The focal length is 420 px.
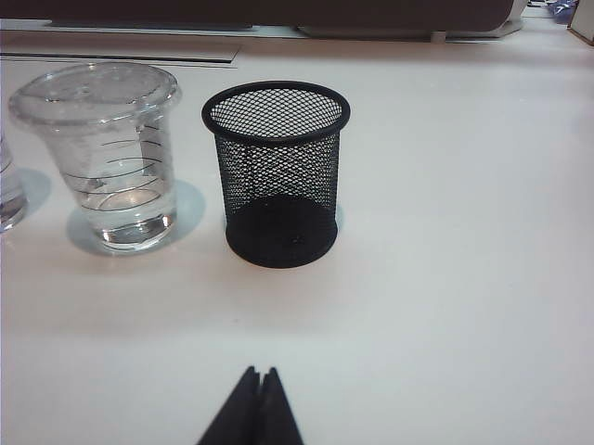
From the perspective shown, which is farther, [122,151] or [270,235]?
[270,235]

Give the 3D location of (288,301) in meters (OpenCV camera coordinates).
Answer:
(-0.009, 0.051, 0.265)

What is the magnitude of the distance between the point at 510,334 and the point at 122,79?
28.1 cm

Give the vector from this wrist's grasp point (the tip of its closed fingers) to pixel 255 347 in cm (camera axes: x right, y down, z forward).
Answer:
(-1.7, 3.4, 14.3)

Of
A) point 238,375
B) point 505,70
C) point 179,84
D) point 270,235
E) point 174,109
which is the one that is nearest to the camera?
point 238,375

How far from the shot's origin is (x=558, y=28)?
2.548 feet

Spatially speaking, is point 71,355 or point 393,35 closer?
point 71,355

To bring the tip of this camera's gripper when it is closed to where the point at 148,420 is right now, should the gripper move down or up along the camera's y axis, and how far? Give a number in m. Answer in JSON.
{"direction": "down", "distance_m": 0.060}

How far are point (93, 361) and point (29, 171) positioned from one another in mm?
231

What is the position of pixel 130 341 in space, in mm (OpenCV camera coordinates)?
(-98, 69, 241)

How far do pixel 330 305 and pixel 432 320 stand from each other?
6.2cm

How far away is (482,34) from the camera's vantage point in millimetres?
709

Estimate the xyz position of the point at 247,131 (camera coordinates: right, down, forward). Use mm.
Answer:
(-38, -62, 292)

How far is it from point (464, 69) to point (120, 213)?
1.695 ft

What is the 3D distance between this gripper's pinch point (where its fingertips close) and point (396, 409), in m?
0.14

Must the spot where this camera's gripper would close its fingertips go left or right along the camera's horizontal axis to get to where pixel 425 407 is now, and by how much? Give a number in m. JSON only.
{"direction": "right", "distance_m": 0.071}

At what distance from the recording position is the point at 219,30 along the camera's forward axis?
73.3 centimetres

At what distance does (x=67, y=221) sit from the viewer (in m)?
0.33

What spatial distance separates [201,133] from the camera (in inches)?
17.31

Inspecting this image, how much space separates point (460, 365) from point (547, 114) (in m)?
0.38

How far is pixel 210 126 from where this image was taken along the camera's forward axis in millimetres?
241

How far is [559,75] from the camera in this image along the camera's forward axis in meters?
0.58

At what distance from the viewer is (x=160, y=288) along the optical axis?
0.27 meters

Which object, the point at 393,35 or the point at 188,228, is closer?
the point at 188,228

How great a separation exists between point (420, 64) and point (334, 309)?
0.48 metres

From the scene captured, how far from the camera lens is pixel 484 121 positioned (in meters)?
0.47

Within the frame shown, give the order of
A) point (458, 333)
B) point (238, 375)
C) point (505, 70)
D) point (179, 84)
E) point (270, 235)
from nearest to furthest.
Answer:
point (238, 375) → point (458, 333) → point (270, 235) → point (179, 84) → point (505, 70)
